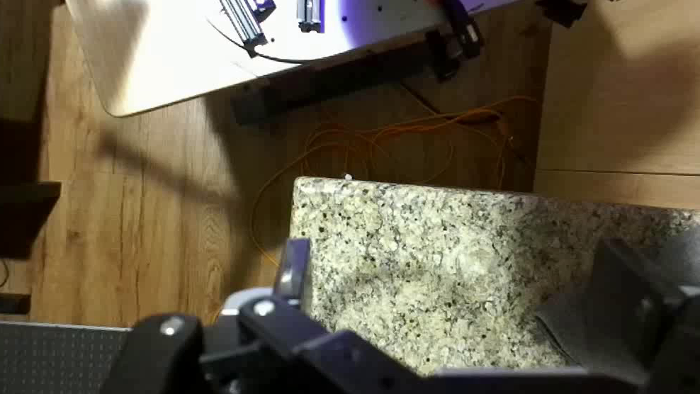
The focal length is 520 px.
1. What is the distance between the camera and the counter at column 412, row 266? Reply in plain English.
The camera's distance to the counter at column 412, row 266 comes out to 0.63 metres.
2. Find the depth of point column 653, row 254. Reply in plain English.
Point column 653, row 254 appears at a camera distance of 0.64 metres.
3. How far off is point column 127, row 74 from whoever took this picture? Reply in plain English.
The camera is separated from point column 127, row 74 by 0.57 metres.
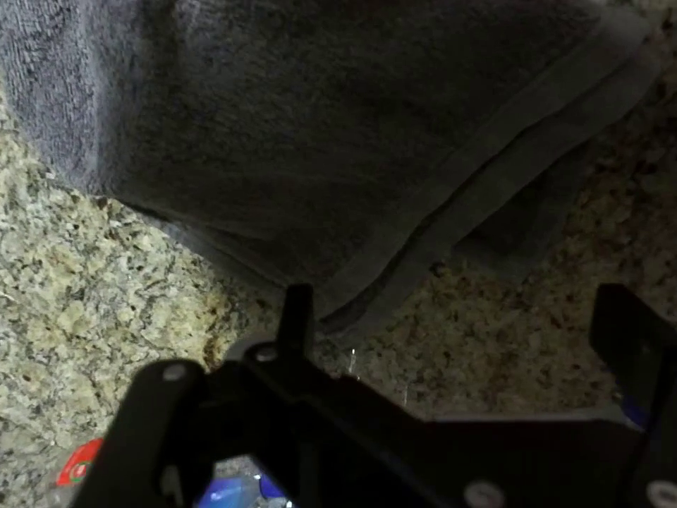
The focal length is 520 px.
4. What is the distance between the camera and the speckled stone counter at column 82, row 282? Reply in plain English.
The camera's distance to the speckled stone counter at column 82, row 282 comes out to 0.37 metres.
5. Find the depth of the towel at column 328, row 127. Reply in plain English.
The towel at column 328, row 127 appears at a camera distance of 0.24 metres.
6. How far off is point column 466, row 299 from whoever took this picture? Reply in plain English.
The camera is separated from point column 466, row 299 by 0.33 metres.
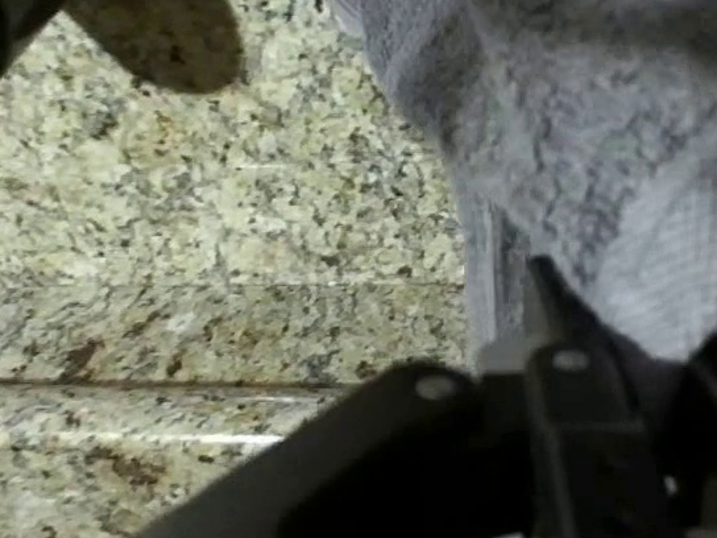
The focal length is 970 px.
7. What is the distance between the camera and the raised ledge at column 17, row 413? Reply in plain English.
The camera's distance to the raised ledge at column 17, row 413 comes out to 0.49 metres.
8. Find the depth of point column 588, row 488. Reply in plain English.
Point column 588, row 488 appears at a camera distance of 0.09 metres.
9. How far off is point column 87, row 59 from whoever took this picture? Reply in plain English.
The camera is separated from point column 87, row 59 by 0.47 metres.
